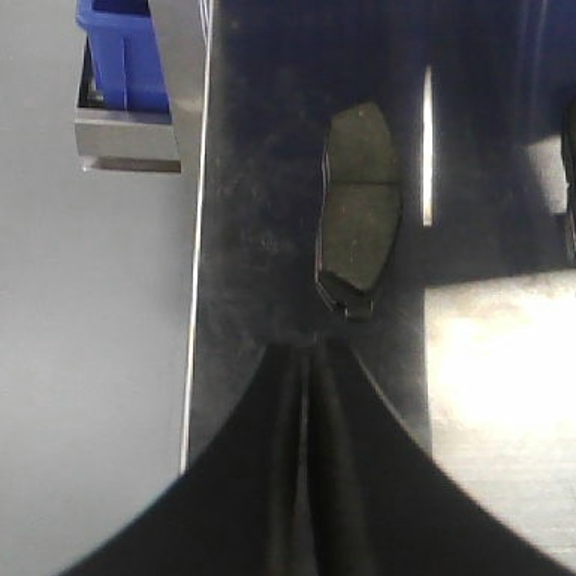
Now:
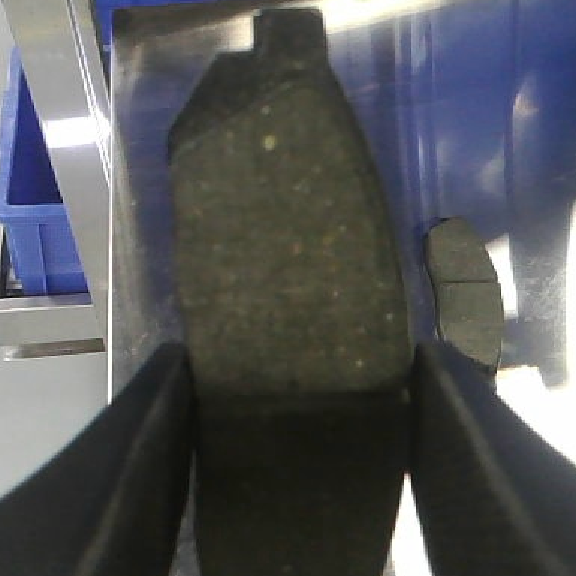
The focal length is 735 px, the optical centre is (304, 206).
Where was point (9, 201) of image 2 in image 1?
[94, 7]
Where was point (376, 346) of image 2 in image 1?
moved
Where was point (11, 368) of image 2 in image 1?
[88, 179]
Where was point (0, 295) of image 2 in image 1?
[81, 105]
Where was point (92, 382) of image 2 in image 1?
[165, 204]
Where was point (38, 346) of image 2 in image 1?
[116, 160]
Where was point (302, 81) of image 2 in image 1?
moved
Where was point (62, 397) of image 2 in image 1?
[135, 212]
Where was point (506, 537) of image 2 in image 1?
on the gripper
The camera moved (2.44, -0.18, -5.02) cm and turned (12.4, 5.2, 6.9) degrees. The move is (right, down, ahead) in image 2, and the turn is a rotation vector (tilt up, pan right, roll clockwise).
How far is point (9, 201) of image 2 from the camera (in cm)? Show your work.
In image 1: (94, 7)
Lens distortion: small
Without the rotation = (94, 7) rotated by (-12.4, -5.2, -6.9) degrees = (14, 197)
Disparity in x = 14 - 9 = 5 px, too small to triangulate
Estimated depth ≈ 86.8 cm
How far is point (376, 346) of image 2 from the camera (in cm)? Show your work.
In image 1: it moved, so can't triangulate
Estimated depth ≈ 10.6 cm
